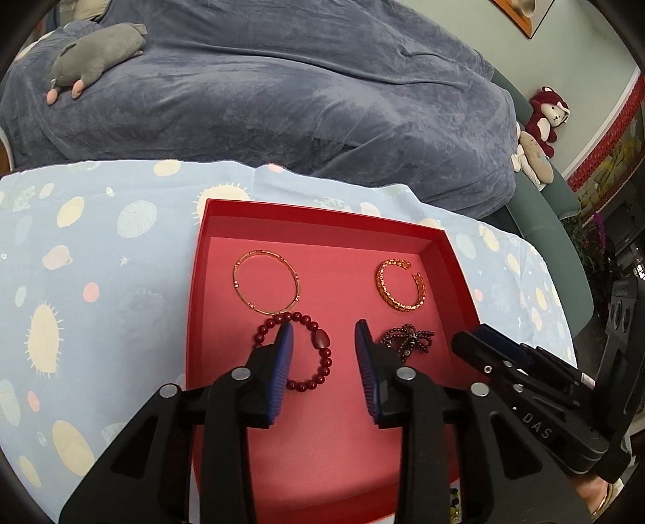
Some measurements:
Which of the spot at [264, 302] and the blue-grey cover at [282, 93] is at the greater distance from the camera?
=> the blue-grey cover at [282, 93]
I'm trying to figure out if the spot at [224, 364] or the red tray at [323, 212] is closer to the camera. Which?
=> the spot at [224, 364]
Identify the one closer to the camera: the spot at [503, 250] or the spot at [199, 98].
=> the spot at [503, 250]
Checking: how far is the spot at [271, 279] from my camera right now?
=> 211 millimeters
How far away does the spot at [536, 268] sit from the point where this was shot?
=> 436 millimeters
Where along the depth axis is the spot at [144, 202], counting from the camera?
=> 205 millimeters
